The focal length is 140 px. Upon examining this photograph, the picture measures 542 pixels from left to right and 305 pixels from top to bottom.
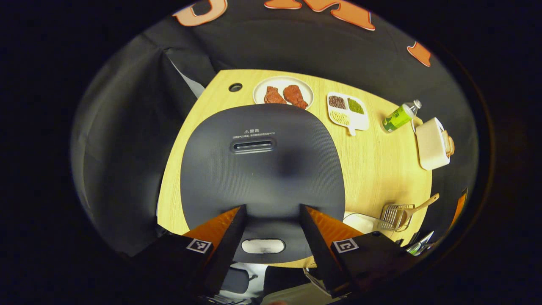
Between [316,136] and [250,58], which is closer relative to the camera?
[316,136]

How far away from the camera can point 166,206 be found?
29.8 cm

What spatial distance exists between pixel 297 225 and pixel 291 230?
0.010 meters

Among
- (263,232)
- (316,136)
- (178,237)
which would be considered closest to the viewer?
(178,237)

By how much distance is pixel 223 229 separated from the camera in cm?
9.4

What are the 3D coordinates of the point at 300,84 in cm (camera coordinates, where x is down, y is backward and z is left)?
(-28.7, -42.2, -10.7)

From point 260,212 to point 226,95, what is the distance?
46.9 cm

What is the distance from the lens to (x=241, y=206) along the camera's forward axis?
13.9cm

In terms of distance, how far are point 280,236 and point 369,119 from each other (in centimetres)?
50.7

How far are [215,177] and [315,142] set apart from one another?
130 mm

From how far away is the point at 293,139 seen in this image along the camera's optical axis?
6.33 inches

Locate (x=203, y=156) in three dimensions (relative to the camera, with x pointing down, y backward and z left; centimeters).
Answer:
(0.3, -16.2, 8.9)

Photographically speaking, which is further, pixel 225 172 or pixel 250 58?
pixel 250 58

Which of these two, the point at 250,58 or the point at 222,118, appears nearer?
the point at 222,118

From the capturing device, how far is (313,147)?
15.6 cm

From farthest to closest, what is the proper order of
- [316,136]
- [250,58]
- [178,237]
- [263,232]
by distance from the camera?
[250,58] → [316,136] → [263,232] → [178,237]

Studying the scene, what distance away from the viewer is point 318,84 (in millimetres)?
443

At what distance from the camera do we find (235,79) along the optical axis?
0.474 m

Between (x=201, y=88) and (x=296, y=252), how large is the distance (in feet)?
3.853

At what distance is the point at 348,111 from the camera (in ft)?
1.252

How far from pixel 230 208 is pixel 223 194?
2.1cm

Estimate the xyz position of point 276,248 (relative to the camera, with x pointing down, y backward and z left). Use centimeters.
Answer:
(12.5, -12.2, -0.6)

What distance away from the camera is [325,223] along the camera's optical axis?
10.0 cm
